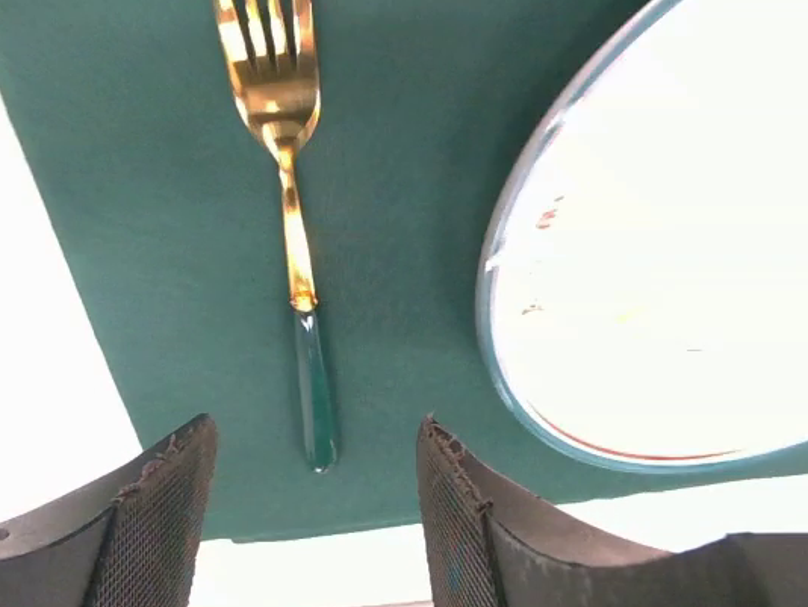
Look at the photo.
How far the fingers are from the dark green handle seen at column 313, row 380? around 7.9 cm
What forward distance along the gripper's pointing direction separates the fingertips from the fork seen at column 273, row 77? around 8.1 cm
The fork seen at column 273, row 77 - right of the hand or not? nope
